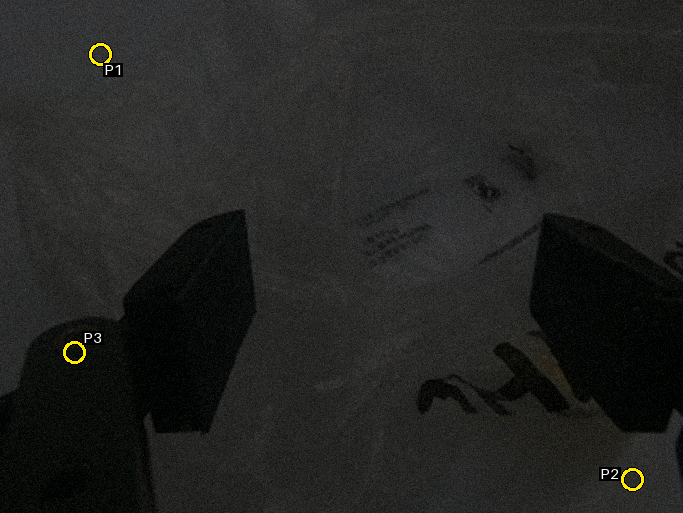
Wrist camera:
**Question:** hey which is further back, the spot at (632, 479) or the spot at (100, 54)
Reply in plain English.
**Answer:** The spot at (100, 54) sits farther back.

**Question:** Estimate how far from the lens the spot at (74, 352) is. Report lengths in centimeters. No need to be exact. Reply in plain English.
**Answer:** Somewhere near 7 centimetres.

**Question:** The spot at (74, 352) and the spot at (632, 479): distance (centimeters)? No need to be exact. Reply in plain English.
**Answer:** Estimated: 19 centimetres.

